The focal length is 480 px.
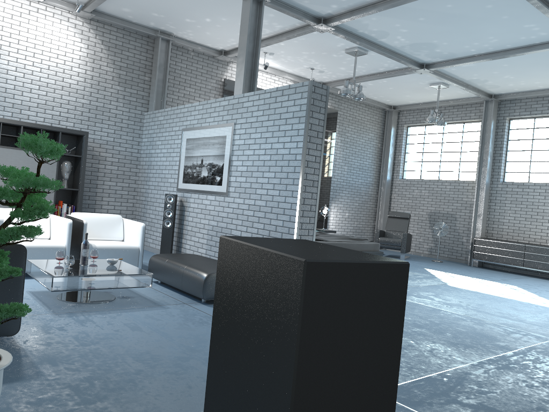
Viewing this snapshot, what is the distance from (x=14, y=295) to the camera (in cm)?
313

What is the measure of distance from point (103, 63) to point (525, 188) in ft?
29.9

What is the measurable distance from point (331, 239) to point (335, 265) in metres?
8.80

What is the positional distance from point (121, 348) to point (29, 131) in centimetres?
553

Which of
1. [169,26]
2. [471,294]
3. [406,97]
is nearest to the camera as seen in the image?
[471,294]

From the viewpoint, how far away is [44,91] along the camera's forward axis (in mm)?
7786

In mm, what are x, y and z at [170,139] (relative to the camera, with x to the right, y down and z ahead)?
(-1760, -1117, 8023)

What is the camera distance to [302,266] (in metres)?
0.52

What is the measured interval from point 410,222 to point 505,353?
8986 millimetres

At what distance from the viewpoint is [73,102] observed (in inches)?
318

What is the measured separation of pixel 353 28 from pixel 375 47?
0.77 m

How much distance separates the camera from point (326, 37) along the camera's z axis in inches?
325

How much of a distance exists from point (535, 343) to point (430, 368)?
5.44ft

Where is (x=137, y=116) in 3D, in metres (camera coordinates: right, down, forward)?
(-2.54, -1.67, 8.82)

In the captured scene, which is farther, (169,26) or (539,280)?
(539,280)

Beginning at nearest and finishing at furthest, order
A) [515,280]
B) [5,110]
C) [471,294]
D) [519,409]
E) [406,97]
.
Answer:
[519,409], [471,294], [5,110], [515,280], [406,97]

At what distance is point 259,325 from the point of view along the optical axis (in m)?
0.60

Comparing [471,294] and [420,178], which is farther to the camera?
[420,178]

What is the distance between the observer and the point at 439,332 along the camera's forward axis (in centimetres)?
452

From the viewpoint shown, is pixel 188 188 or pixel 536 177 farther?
pixel 536 177

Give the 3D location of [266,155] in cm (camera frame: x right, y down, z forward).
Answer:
(-10, -64, 597)

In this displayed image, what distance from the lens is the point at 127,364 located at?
2.96 m

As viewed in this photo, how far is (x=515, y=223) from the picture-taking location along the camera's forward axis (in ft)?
35.0
